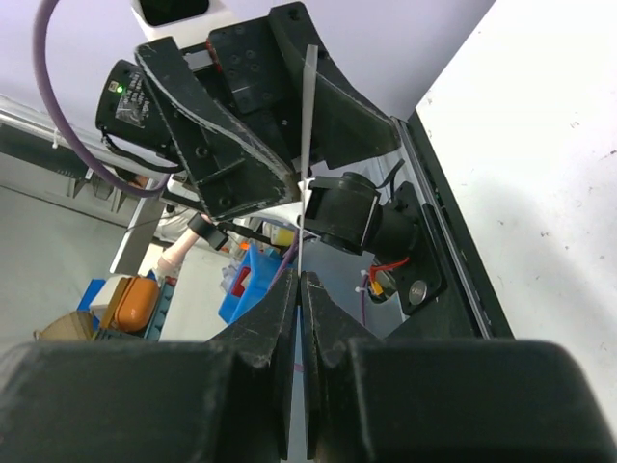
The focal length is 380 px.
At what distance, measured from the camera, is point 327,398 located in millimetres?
49

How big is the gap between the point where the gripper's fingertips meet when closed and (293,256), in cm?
74.0

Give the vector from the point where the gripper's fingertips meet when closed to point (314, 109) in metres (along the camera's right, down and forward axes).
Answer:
(0.008, -0.088, 0.070)

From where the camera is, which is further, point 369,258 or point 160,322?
point 160,322

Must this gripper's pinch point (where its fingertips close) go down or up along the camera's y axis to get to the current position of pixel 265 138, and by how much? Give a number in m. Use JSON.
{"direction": "up", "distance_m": 0.074}

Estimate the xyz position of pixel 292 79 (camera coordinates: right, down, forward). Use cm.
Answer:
(-0.8, -9.2, 23.2)

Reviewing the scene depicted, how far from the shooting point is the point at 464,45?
55.8 centimetres

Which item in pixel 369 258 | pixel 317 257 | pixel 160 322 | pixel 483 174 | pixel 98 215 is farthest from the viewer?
pixel 98 215

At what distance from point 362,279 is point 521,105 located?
12.02 inches

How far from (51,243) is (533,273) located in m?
3.347

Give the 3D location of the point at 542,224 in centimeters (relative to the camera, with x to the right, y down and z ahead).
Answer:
(20.8, -0.5, 33.2)

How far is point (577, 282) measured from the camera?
28.6cm

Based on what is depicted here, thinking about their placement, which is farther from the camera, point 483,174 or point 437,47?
point 437,47

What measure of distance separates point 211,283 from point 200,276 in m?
0.092

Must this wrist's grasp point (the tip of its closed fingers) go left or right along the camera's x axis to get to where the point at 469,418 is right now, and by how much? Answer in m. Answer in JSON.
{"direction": "right", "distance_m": 0.016}

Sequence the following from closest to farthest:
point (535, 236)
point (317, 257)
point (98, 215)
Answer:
point (535, 236) → point (317, 257) → point (98, 215)

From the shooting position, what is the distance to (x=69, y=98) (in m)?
0.671

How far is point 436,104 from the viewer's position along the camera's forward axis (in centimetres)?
57.3

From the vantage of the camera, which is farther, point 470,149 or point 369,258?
point 369,258

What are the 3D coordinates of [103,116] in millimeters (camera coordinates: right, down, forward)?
(-144, -81, 267)

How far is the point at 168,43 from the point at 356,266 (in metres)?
0.482

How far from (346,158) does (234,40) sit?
0.096 m

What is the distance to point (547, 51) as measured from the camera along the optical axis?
399mm

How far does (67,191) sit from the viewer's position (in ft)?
9.885

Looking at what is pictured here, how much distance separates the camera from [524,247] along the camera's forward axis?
340 millimetres

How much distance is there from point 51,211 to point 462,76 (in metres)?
3.283

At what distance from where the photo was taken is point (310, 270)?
2.677 ft
